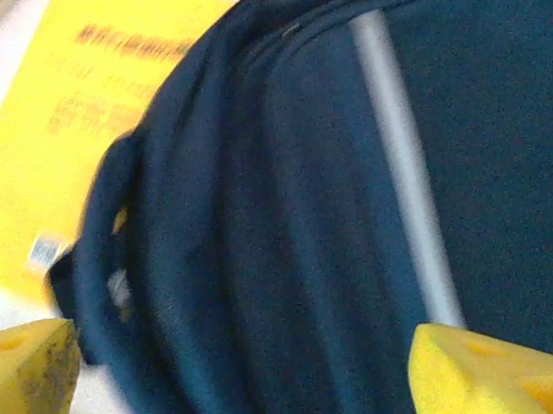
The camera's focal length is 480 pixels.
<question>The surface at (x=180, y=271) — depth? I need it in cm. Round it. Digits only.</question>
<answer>20</answer>
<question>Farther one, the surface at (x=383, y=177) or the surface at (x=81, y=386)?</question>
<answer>surface at (x=81, y=386)</answer>
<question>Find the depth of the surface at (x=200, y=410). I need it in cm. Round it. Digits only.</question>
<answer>20</answer>
